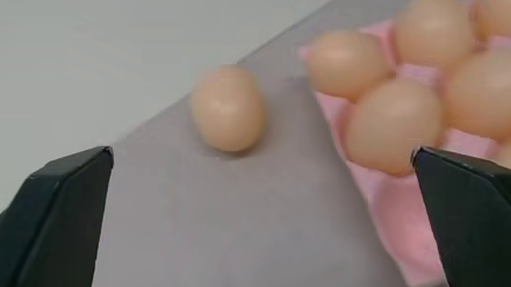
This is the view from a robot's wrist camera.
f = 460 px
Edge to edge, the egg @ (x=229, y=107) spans 37 mm.
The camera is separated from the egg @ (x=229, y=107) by 227 mm.
